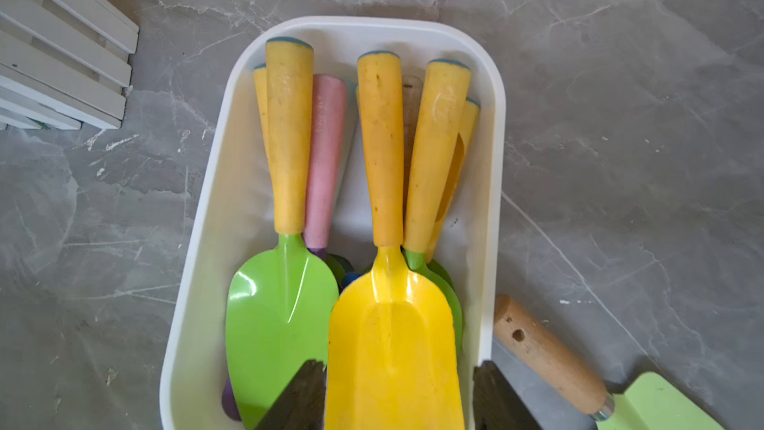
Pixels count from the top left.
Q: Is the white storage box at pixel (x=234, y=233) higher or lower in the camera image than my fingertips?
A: In the camera image, the white storage box at pixel (x=234, y=233) appears higher than the fingertips.
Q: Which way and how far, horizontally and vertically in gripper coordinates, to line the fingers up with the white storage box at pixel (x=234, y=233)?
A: Shift 100 millimeters left and 22 millimeters down.
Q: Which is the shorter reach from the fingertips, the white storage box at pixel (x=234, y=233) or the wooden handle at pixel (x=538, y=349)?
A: That would be the wooden handle.
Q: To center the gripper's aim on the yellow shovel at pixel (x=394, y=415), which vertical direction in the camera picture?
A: Nudge it down.
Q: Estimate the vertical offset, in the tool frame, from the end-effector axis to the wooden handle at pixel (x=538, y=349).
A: Move the gripper 67 millimeters down.
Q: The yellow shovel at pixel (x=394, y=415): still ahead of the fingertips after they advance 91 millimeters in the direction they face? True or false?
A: false
